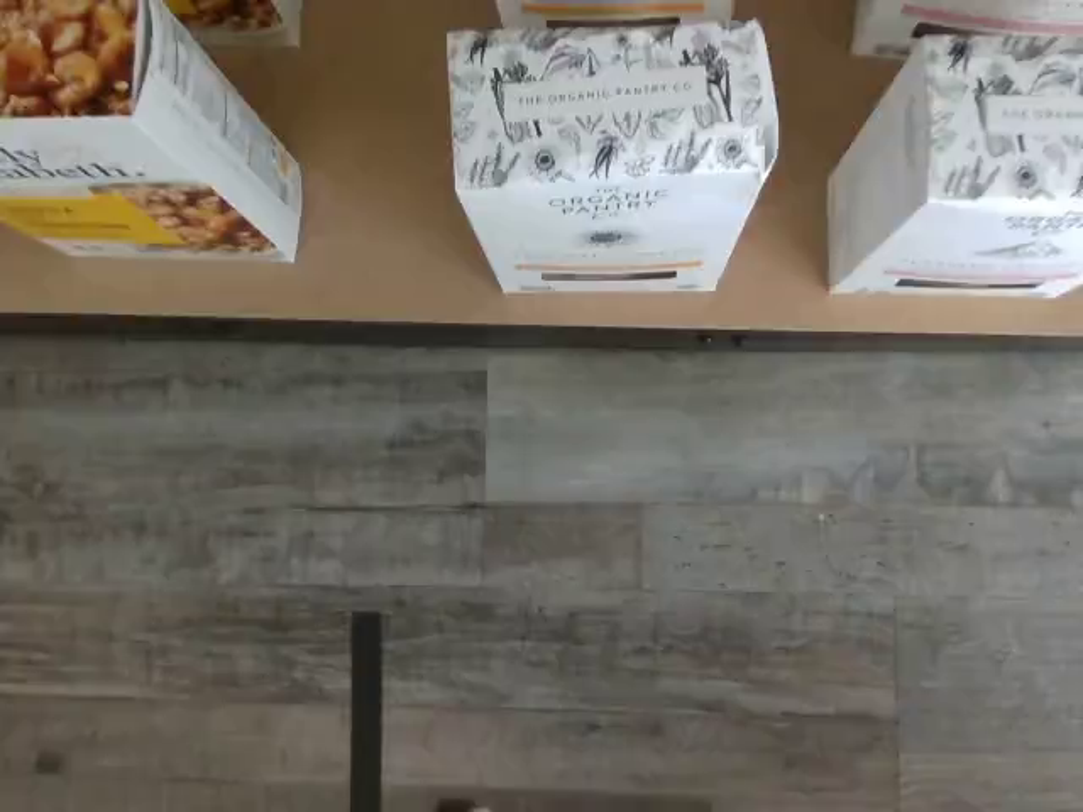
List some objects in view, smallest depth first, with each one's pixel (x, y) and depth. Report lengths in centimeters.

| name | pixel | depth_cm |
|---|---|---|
| white patterned box | [967, 176] | 38.3 |
| white patterned box | [586, 159] | 38.8 |
| white yellow cereal box | [120, 137] | 39.8 |

